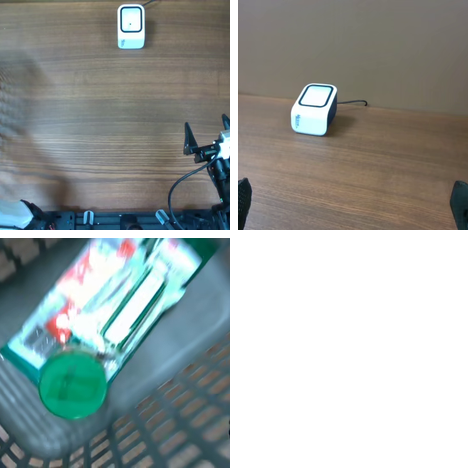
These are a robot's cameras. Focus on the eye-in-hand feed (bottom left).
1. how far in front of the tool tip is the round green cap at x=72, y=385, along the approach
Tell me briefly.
Looks like 10.6 centimeters.
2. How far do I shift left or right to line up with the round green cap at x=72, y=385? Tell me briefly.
3.6 centimeters left or so.
